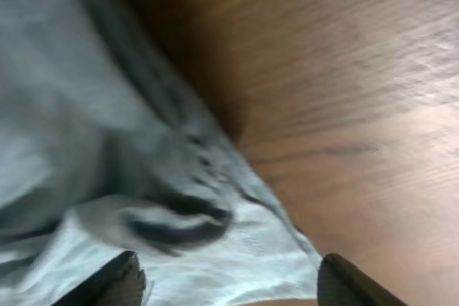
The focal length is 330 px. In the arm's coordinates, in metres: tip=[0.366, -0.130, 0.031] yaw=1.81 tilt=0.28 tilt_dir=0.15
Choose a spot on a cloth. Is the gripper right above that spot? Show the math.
Cloth: pixel (77, 165)
Going straight down, the gripper lands at: (231, 181)
Offset right in the picture ≈ -0.056 m
Offset up in the picture ≈ 0.006 m
Picture right, in the arm's axes = (cos(yaw), sin(yaw)) = (cos(1.81), sin(1.81)) = (-0.237, 0.972)
Picture up, in the arm's axes = (-sin(yaw), cos(yaw)) = (-0.972, -0.237)
Move = offset right × picture right + offset up × picture up = -0.056 × (-0.237, 0.972) + 0.006 × (-0.972, -0.237) = (0.007, -0.056) m
Goal = tip + move = (0.366, -0.130) + (0.007, -0.056) = (0.373, -0.186) m
Length of the move = √(0.007² + (-0.056)²) = 0.056 m
Lined up (within 0.02 m)? 0.056 ≥ 0.02, so no
